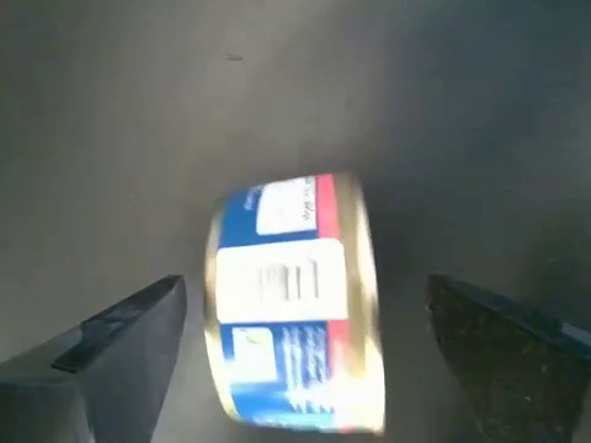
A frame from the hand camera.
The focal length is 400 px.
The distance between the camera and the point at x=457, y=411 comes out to 19.5 centimeters.
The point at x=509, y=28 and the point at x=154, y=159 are 17.4 centimeters apart.
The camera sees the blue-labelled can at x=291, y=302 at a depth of 10.8 centimeters.
